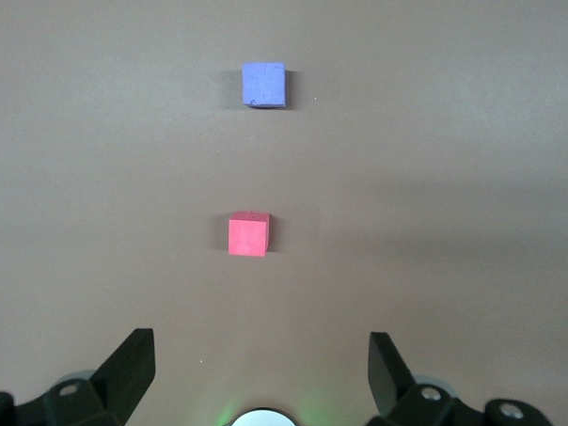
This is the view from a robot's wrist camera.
Taking 33 cm as the threshold, is the surface at (510, 166) beyond it from the camera? (yes/no)

Yes

Taking 110 cm as the threshold, is the surface at (241, 55) beyond it from the camera? (yes/no)

No

Taking 50 cm as the threshold, is the surface at (528, 199) beyond it from the camera? (yes/no)

Yes

Taking 30 cm as the threshold, is the surface at (127, 36) beyond it from the camera? (yes/no)

Yes

Taking 29 cm as the threshold, is the surface at (386, 287) beyond it from the camera? (yes/no)

Yes

Taking 100 cm as the threshold, is the surface at (230, 173) beyond it from the camera? (yes/no)

No

